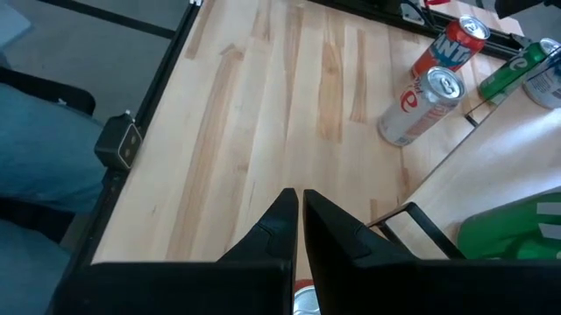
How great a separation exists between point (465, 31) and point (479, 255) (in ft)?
1.235

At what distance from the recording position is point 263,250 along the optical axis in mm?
62

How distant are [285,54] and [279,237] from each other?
0.473 metres

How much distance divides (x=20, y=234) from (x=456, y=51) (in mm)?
748

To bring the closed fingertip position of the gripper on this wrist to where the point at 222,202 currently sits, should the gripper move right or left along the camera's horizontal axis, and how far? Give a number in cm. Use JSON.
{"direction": "left", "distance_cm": 8.1}

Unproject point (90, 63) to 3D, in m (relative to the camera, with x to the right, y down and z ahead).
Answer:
(-0.906, -0.436, 1.357)

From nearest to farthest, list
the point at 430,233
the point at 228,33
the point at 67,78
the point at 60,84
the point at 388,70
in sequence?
the point at 430,233 < the point at 228,33 < the point at 388,70 < the point at 60,84 < the point at 67,78

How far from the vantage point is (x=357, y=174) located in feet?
1.369

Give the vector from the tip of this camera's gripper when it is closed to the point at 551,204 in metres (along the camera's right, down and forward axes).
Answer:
(0.154, 0.012, 0.061)

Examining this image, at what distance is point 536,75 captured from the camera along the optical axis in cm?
36.2

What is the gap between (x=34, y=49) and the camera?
4.349ft

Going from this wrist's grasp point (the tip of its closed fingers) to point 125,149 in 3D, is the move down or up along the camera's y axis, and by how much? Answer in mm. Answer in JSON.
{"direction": "up", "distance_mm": 24}

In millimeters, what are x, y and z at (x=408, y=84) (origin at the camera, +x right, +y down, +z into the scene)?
(243, -132, 536)

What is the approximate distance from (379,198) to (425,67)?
0.269 metres

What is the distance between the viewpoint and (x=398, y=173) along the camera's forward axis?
43.5 cm

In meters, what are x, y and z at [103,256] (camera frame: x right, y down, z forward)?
(-0.185, 0.109, 0.298)

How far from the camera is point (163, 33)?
5.075 feet

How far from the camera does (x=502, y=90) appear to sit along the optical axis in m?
0.528

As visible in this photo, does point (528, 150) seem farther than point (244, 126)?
No

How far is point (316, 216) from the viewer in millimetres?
84

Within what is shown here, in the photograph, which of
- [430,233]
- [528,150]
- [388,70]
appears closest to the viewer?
[430,233]

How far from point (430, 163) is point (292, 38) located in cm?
32.4

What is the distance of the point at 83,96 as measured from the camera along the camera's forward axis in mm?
652

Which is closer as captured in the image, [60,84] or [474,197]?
[474,197]

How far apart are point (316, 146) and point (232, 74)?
0.174 meters

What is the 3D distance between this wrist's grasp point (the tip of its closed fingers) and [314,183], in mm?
290

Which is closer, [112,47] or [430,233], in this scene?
[430,233]
